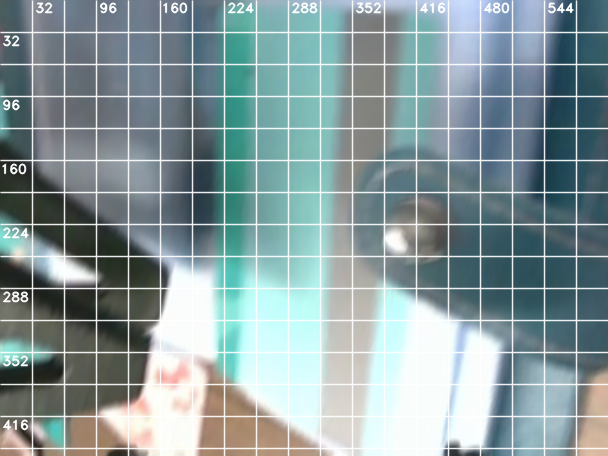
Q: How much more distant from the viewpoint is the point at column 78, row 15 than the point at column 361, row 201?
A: 61 mm
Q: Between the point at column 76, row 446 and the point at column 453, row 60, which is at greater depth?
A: The point at column 76, row 446
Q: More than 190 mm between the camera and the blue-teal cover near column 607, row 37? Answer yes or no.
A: No
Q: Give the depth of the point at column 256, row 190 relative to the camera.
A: 147 mm
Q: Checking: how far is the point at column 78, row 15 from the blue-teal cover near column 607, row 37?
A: 121 mm
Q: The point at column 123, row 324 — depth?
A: 134 mm
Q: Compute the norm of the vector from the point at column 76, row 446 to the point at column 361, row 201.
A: 209 mm
